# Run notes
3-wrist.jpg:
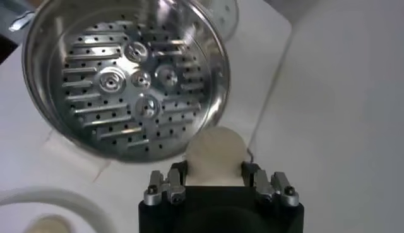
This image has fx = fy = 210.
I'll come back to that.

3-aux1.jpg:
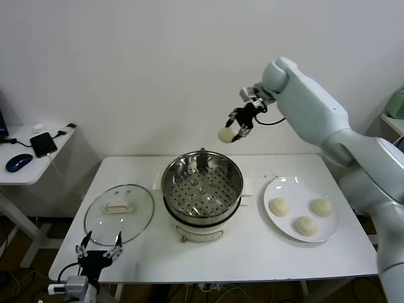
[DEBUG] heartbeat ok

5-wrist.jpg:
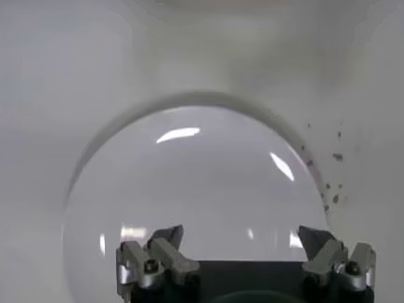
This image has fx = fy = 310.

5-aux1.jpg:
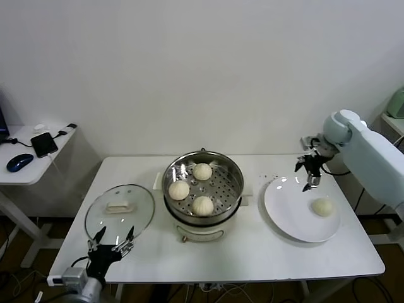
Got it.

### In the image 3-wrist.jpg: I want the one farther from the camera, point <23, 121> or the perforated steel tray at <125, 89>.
point <23, 121>

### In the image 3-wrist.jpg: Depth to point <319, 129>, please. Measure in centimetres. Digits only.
41.4

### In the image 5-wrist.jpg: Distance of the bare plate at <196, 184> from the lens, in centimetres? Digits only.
38.3

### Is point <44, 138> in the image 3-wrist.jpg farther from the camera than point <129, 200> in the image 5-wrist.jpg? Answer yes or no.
Yes

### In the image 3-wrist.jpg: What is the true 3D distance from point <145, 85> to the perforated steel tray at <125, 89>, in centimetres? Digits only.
3.5

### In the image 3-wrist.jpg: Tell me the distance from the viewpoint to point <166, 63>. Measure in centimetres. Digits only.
40.6

